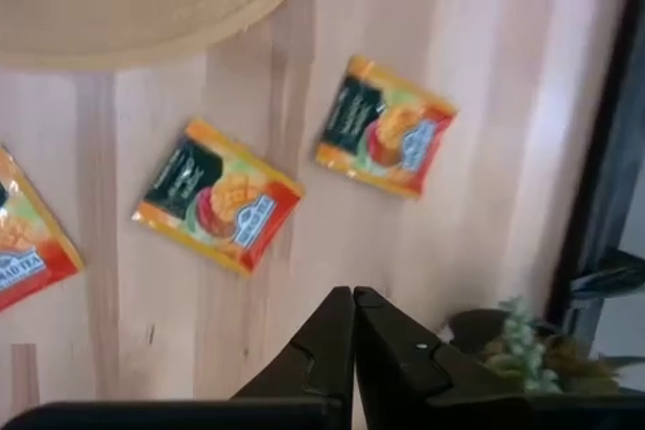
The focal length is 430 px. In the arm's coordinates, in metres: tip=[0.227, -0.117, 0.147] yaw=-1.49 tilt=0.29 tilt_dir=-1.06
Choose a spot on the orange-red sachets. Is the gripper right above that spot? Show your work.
Orange-red sachets: at (218, 196)
Going straight down, the gripper lands at: (268, 205)
Offset right in the picture ≈ -0.029 m
Offset up in the picture ≈ 0.006 m
Picture right, in the arm's axes = (cos(yaw), sin(yaw)) = (cos(-1.49), sin(-1.49)) = (0.081, -0.997)
Picture up, in the arm's axes = (-sin(yaw), cos(yaw)) = (0.997, 0.081)
Move = offset right × picture right + offset up × picture up = -0.029 × (0.081, -0.997) + 0.006 × (0.997, 0.081) = (0.004, 0.029) m
New position = tip + move = (0.227, -0.117) + (0.004, 0.029) = (0.231, -0.088) m
Distance to move = √(0.004² + 0.029²) = 0.029 m
Lined up (within 0.02 m)? 0.029 ≥ 0.02, so no
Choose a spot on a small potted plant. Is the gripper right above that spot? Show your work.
Small potted plant: at (535, 353)
Going straight down, the gripper lands at: (268, 205)
Offset right in the picture ≈ 0.151 m
Offset up in the picture ≈ -0.088 m
Picture right, in the arm's axes = (cos(yaw), sin(yaw)) = (cos(-1.49), sin(-1.49)) = (0.081, -0.997)
Picture up, in the arm's axes = (-sin(yaw), cos(yaw)) = (0.997, 0.081)
Move = offset right × picture right + offset up × picture up = 0.151 × (0.081, -0.997) + (-0.088) × (0.997, 0.081) = (-0.076, -0.158) m
New position = tip + move = (0.227, -0.117) + (-0.076, -0.158) = (0.151, -0.275) m
Distance to move = √((-0.076)² + (-0.158)²) = 0.175 m
Lined up (within 0.02 m)? 0.175 ≥ 0.02, so no
